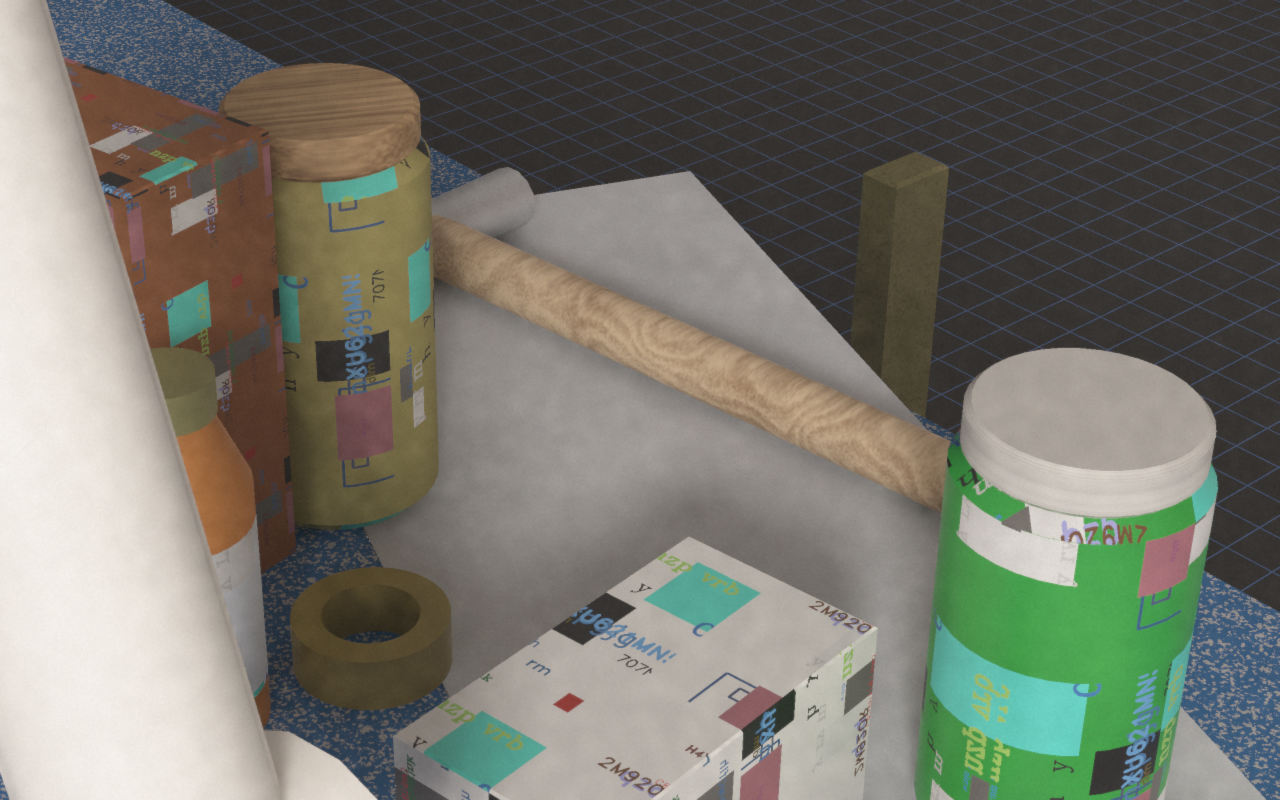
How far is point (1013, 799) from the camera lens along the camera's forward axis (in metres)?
0.68

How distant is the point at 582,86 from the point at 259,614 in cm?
271.9

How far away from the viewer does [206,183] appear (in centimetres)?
73.8

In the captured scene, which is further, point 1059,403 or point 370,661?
point 370,661

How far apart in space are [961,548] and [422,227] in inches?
9.42

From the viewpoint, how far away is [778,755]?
0.67 metres

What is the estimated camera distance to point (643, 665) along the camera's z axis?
26.57 inches

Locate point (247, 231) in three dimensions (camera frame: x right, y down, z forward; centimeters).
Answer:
(-12.4, -5.3, 76.0)

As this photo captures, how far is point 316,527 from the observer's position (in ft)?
2.77

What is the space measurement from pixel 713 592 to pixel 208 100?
54.8cm

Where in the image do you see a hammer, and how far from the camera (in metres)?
(672,344), 0.919 metres

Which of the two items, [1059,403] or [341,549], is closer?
[1059,403]

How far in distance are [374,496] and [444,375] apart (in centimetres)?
11.3

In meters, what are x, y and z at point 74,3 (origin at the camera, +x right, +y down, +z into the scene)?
(-0.297, -0.208, 1.261)

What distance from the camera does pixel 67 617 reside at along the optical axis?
0.42 metres

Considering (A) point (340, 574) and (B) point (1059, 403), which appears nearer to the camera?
(B) point (1059, 403)

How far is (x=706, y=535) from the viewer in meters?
0.85

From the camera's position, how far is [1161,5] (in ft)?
12.18

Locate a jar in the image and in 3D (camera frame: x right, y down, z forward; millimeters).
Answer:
(351, 286), at (-95, -37, 792)
